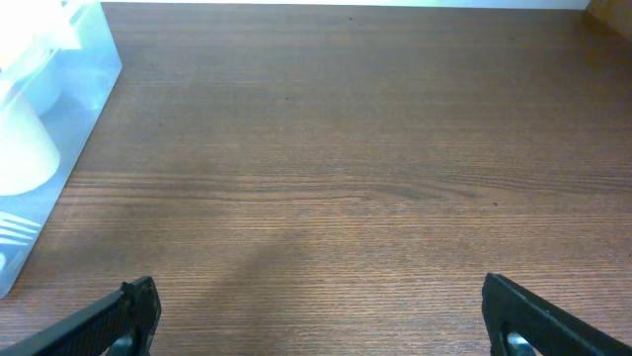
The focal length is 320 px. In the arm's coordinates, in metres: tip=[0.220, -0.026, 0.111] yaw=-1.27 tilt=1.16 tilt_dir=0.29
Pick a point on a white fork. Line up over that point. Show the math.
White fork: at (21, 221)
Where the gripper would land: below the picture
Offset right in the picture ≈ -0.206 m
Offset up in the picture ≈ 0.089 m
Picture right, in the arm's axes = (cos(yaw), sin(yaw)) = (cos(-1.27), sin(-1.27)) = (0.296, -0.955)
Picture up, in the arm's axes = (-sin(yaw), cos(yaw)) = (0.955, 0.296)
Move = offset right × picture right + offset up × picture up = -0.206 × (0.296, -0.955) + 0.089 × (0.955, 0.296) = (0.024, 0.223) m
New position = tip + move = (0.220, -0.026) + (0.024, 0.223) = (0.244, 0.197) m
Distance to move = √(0.024² + 0.223²) = 0.224 m
Lined up before moving (within 0.02 m)? 0.224 ≥ 0.02, so no
